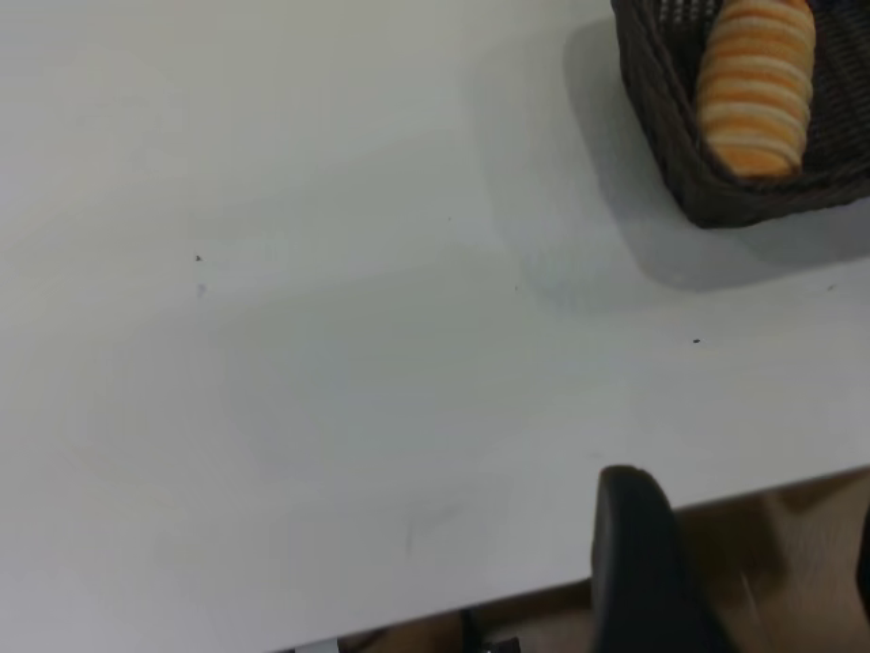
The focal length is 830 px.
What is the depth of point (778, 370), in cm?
47.3
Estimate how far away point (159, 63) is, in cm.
55.6
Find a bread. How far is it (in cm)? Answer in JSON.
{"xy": [753, 98], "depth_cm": 46.4}
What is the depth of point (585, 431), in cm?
46.2
